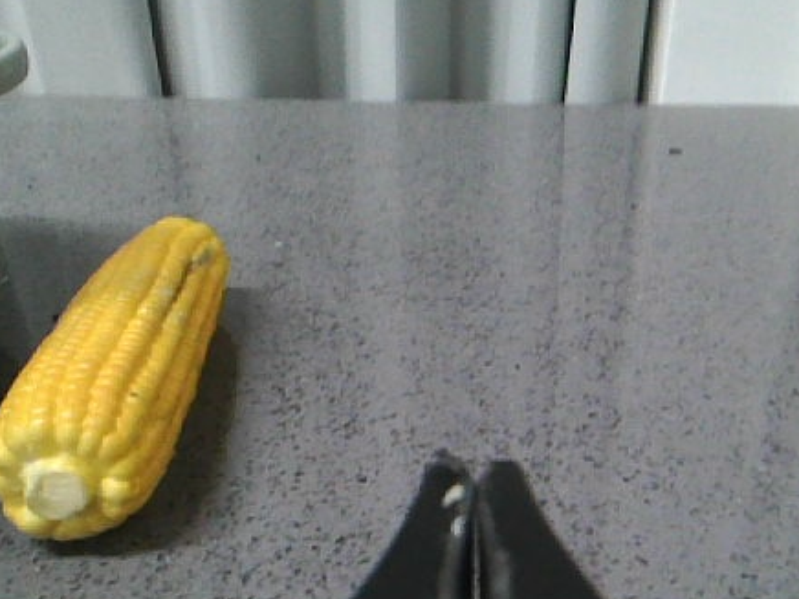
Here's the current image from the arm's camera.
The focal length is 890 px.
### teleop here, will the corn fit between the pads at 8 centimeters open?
Yes.

